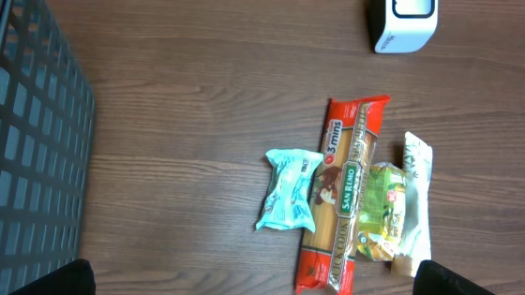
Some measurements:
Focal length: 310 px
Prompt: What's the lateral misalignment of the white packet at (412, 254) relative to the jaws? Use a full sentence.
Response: In the left-right direction, the white packet at (412, 254) is displaced from the claw by 0.225 meters right.

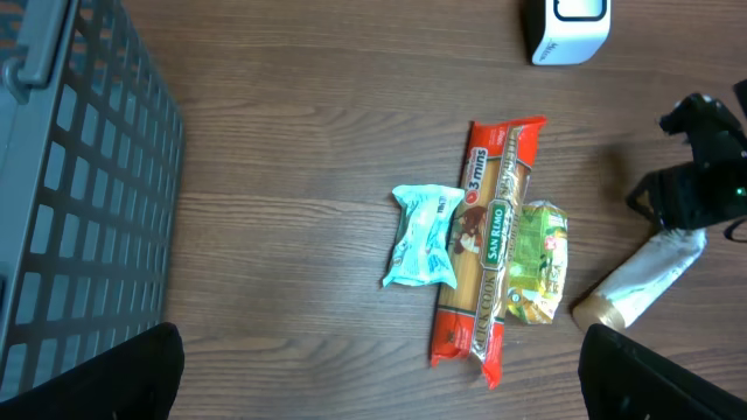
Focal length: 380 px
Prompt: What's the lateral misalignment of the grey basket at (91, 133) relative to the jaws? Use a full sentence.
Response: In the left-right direction, the grey basket at (91, 133) is displaced from the claw by 0.193 meters left.

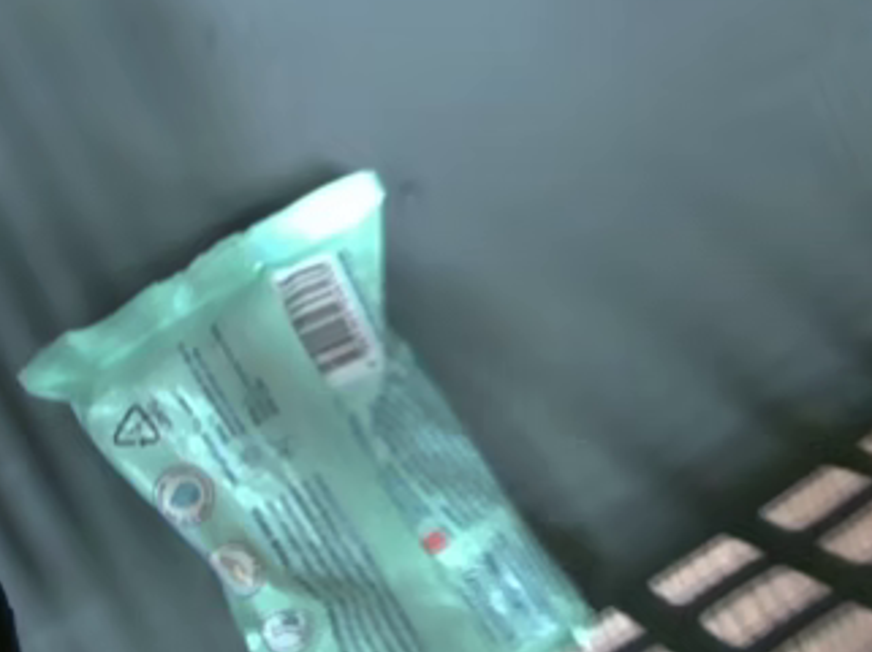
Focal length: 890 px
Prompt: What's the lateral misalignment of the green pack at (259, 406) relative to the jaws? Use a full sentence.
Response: In the left-right direction, the green pack at (259, 406) is displaced from the claw by 0.045 meters left.

